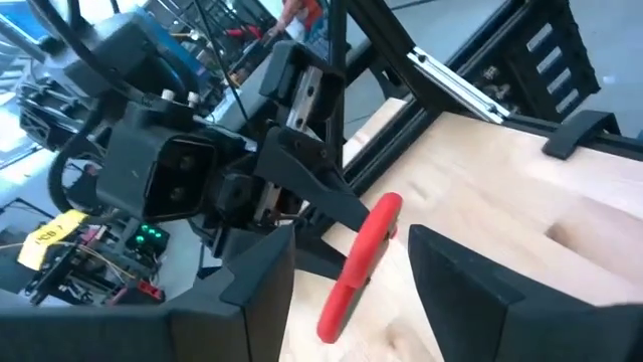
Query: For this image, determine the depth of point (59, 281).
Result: Roughly 369.9 cm from the viewpoint.
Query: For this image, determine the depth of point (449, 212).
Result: Roughly 36.2 cm from the viewpoint.
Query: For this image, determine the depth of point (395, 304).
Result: Roughly 33.5 cm from the viewpoint.
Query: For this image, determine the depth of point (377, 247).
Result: Roughly 13.4 cm from the viewpoint.
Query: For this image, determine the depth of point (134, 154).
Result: Roughly 15.6 cm from the viewpoint.
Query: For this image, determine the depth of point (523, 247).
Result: Roughly 27.8 cm from the viewpoint.
